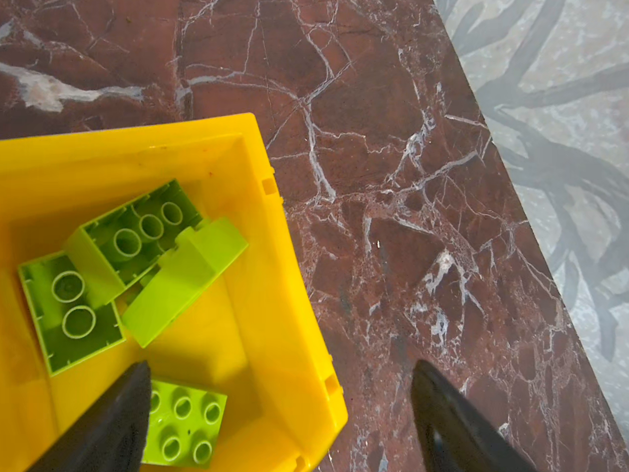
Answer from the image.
Input: Which way, right or left in the camera's view, would the lime green brick at column 78, row 330 move if kicked on the side turned toward the small lime green lego at column 207, row 250?
Output: left
Input: Sweeping the lime green brick at column 78, row 330 closer to the small lime green lego at column 207, row 250: fingers go on which side of the lime green brick at column 78, row 330, right or left, in the camera view?
Output: left
Input: If fog creeps into the image from the bottom edge, which of the lime green brick at column 78, row 330 or the small lime green lego at column 207, row 250 is swallowed first?
Output: the lime green brick
Input: If the image were rotated by two quarter turns, would the yellow bin at column 8, row 194 sit on the right or left?
Output: right
Input: Reading the photo as a north-up map, which of the lime green brick at column 78, row 330 or the small lime green lego at column 207, row 250 would you reach first when walking in from its northern edge?
Output: the small lime green lego
